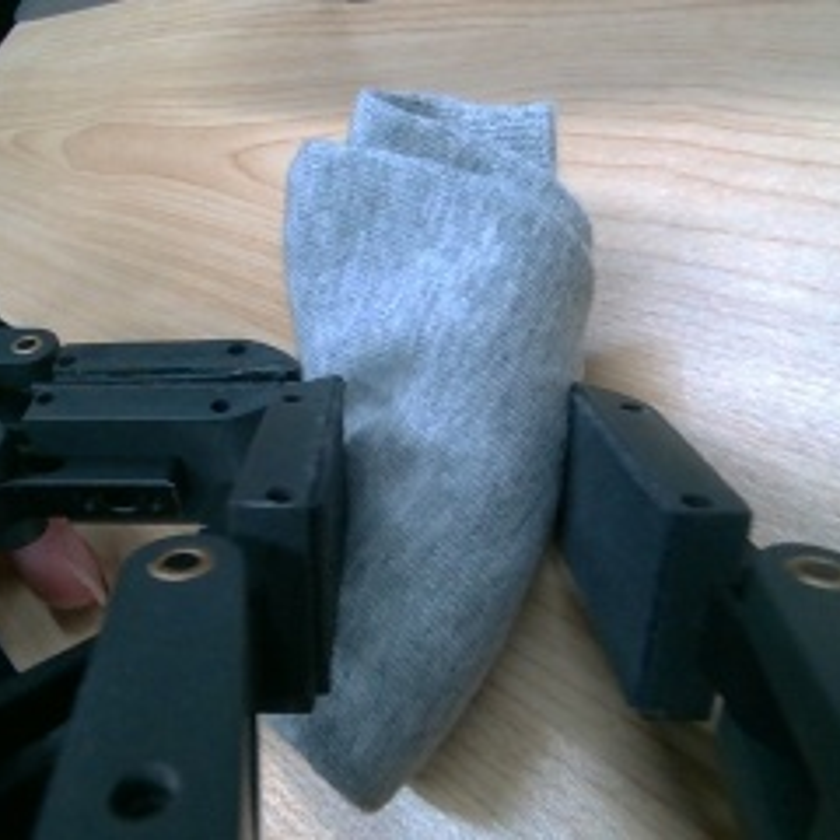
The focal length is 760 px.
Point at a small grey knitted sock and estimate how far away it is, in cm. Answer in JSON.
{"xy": [435, 229], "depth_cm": 9.2}
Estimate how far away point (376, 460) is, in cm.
9.4
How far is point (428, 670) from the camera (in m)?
0.086
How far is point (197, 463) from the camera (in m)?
0.103
